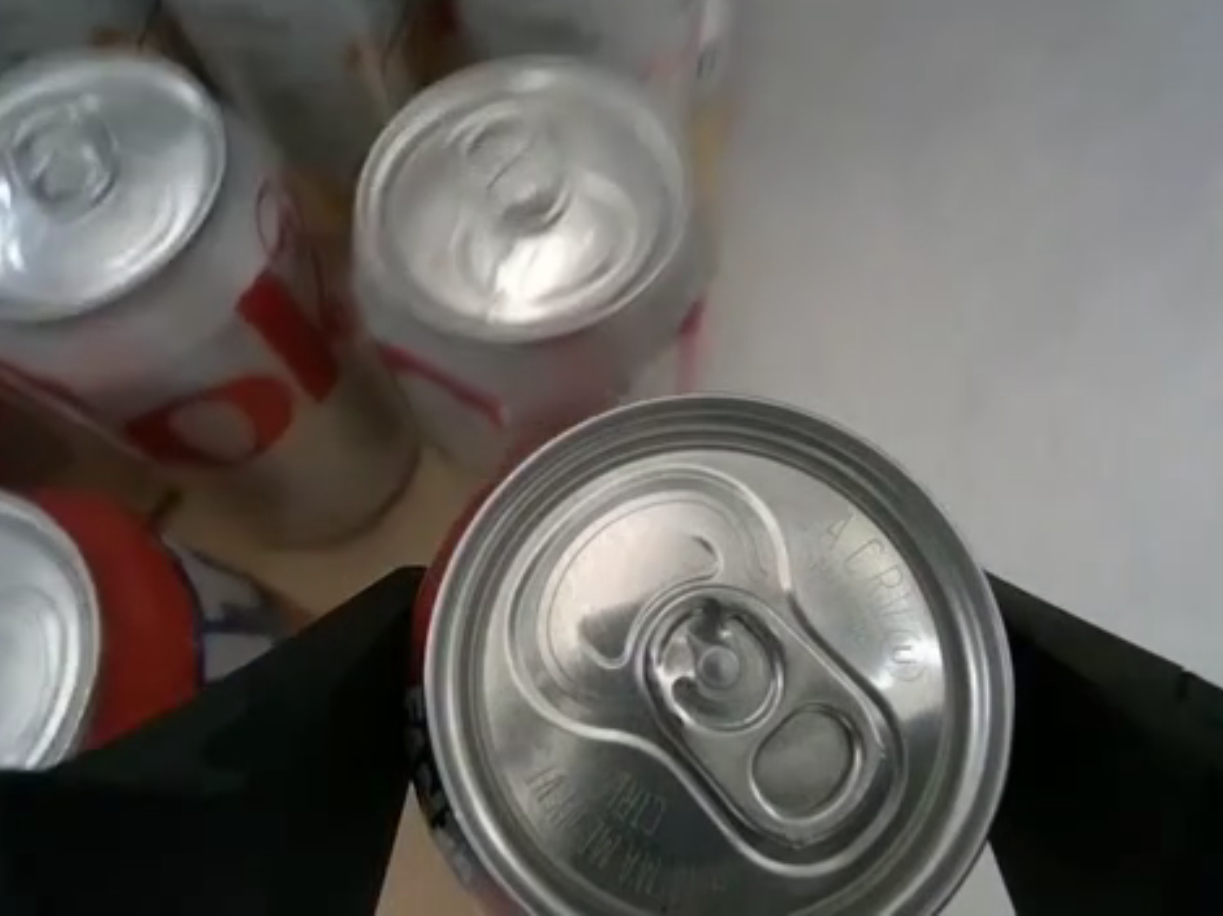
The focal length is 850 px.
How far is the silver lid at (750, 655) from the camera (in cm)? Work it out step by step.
Real size ≈ 5.5 cm
Opposite edges: (428, 655), (1008, 655)
Apparent size = 1008 − 428 = 580 px
Distance = focal length × real size / apparent size = 850 × 5.5 / 580 = 8.1 cm
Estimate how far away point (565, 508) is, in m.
0.083
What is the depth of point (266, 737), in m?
0.063
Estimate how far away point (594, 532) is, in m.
0.082
